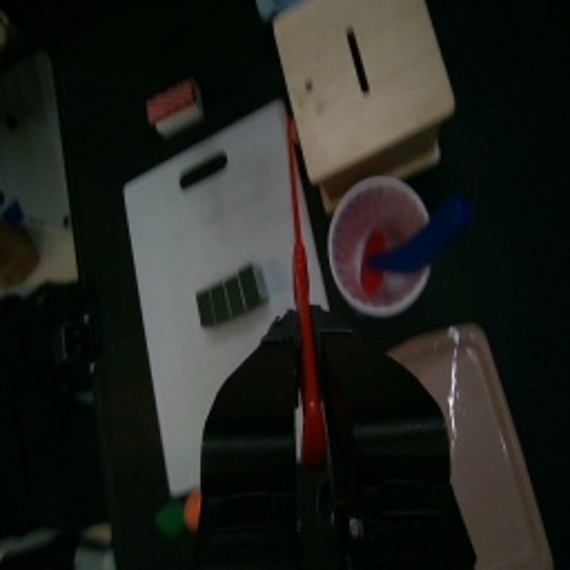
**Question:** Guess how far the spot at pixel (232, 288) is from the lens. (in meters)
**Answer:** 0.429 meters

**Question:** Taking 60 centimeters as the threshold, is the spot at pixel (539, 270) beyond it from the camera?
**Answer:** No

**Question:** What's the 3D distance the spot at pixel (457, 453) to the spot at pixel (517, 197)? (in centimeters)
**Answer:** 24.1 centimeters

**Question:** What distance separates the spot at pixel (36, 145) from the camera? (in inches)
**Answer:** 23.1 inches

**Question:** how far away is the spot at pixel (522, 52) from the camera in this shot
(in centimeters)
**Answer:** 44.6 centimeters

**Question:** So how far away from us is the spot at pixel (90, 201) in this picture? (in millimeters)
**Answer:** 541 millimeters

